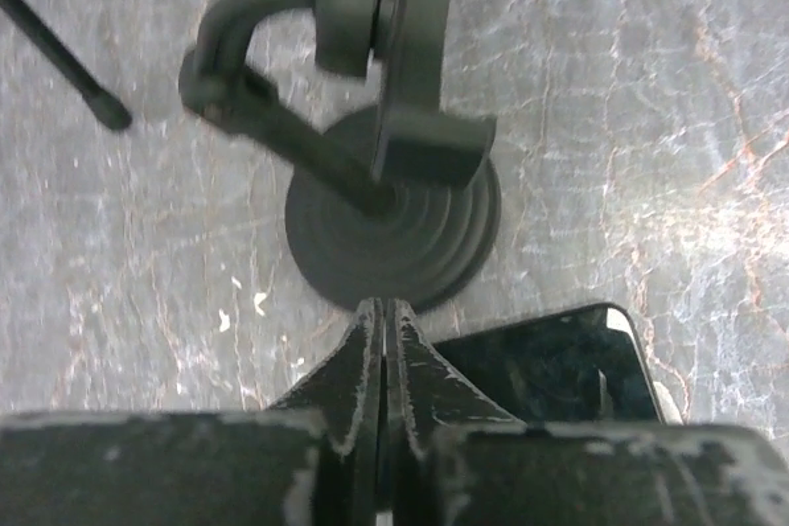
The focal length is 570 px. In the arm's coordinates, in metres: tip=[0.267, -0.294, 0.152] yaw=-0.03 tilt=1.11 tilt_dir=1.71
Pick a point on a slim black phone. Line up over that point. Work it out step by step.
Slim black phone: pixel (559, 366)
Where the gripper would land: (480, 332)
Error right in the picture ~ 0.035 m
Error up in the picture ~ -0.016 m
Picture right, in the arm's axes = (cos(yaw), sin(yaw)) = (cos(-0.03), sin(-0.03)) = (1.000, -0.030)
Picture up, in the arm's axes = (-sin(yaw), cos(yaw)) = (0.030, 1.000)
Move = error right * picture right + error up * picture up = 0.035 * (1.000, -0.030) + (-0.016) * (0.030, 1.000) = (0.035, -0.017) m
Target = tip + move = (0.267, -0.294) + (0.035, -0.017) = (0.302, -0.311) m
Distance to move = sqrt(0.035**2 + (-0.017)**2) = 0.039 m
Lined up before the move (within 0.02 m)? 0.039 >= 0.02, so no
